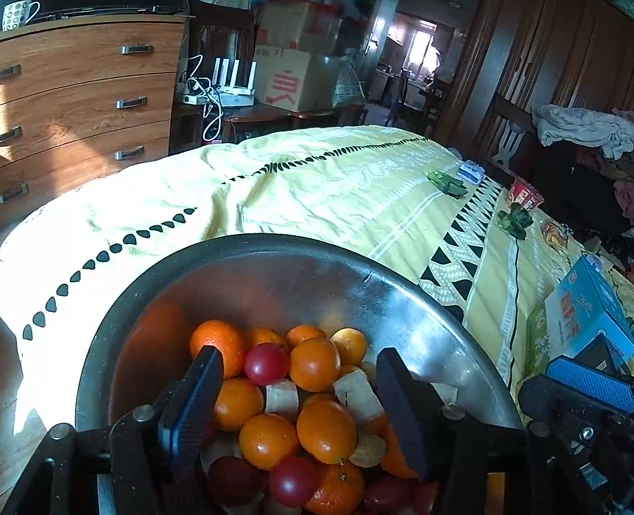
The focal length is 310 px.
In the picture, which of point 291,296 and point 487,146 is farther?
point 487,146

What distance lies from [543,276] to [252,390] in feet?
2.28

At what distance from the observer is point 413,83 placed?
13.678 feet

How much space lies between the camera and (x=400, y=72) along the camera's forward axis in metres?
4.40

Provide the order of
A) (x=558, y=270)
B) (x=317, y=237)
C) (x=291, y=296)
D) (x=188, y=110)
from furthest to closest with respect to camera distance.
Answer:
1. (x=188, y=110)
2. (x=558, y=270)
3. (x=317, y=237)
4. (x=291, y=296)

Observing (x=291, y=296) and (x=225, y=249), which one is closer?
(x=225, y=249)

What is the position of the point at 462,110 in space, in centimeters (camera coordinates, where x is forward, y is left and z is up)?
(175.4, -98.0, 99.6)

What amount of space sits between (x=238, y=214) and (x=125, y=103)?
754mm

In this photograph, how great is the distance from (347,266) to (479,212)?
65.8cm

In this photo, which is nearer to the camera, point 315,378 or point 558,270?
point 315,378

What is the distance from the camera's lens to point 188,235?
30.5cm

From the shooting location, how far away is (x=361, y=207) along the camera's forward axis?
51.2 cm

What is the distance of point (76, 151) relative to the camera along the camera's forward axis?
69.1 cm

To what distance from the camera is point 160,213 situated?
0.33 m

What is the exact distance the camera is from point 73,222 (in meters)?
0.27

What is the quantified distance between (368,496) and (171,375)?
5.46 inches

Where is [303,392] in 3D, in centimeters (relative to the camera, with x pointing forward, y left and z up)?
(19.1, 0.9, -8.9)

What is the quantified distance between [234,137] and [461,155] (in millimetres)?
1471

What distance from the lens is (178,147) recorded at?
1.14 metres

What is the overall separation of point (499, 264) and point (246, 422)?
1.758ft

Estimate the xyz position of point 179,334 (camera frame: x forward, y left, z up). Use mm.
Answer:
(169, 82, -46)

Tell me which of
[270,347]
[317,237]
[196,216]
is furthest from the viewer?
[317,237]

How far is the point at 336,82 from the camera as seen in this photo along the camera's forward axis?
5.507 ft
